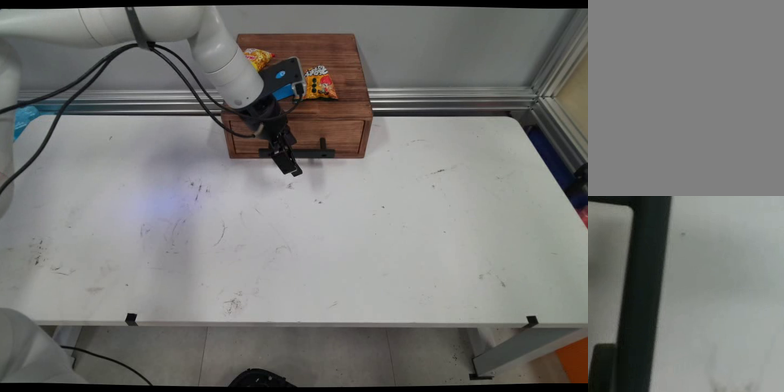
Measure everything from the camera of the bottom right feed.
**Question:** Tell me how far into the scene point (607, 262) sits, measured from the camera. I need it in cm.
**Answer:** 28.9 cm

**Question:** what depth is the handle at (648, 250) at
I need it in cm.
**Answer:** 21.6 cm

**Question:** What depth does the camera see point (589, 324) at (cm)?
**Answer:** 28.4 cm

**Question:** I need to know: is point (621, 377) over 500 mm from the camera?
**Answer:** nope

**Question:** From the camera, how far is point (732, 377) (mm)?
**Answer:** 283 mm

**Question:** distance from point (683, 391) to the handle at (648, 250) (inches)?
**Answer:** 3.6 in

